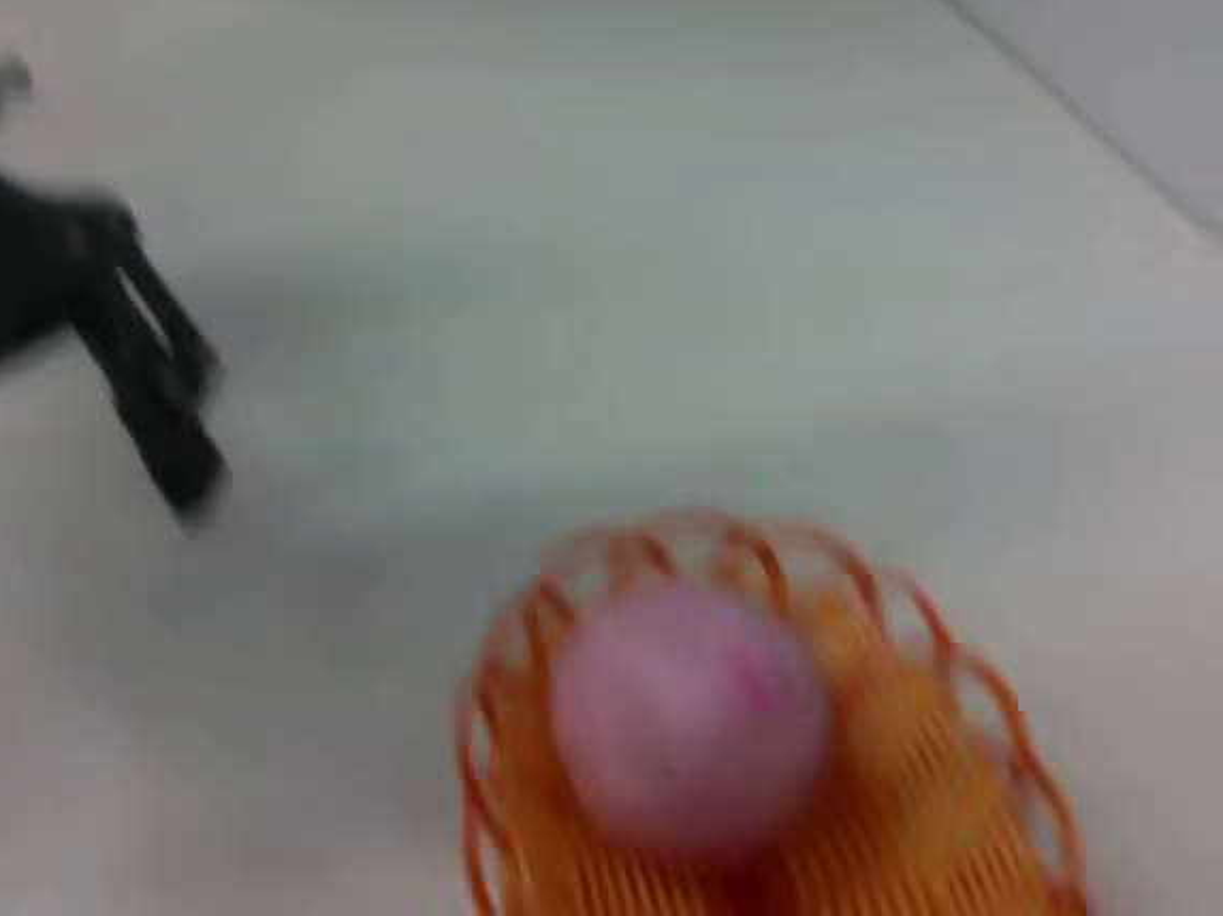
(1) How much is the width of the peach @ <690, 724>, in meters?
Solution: Just about 0.061 meters.
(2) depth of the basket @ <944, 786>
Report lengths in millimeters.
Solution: Roughly 296 millimeters.
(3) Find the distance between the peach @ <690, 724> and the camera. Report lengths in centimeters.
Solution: Estimated at 27.3 centimeters.
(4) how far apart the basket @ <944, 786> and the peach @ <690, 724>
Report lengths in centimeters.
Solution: approx 6.7 centimeters
